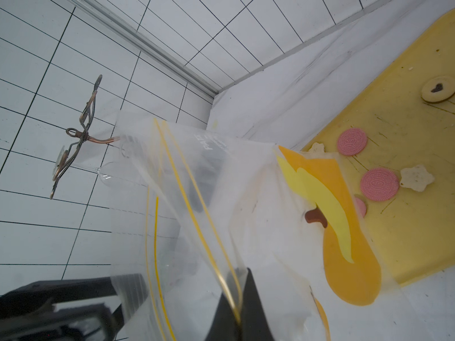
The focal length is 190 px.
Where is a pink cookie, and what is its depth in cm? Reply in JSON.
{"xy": [379, 185], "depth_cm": 25.2}
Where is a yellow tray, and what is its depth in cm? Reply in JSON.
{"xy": [434, 228], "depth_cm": 20.6}
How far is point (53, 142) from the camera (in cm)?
46.7
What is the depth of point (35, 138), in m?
0.449
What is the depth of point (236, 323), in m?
0.068
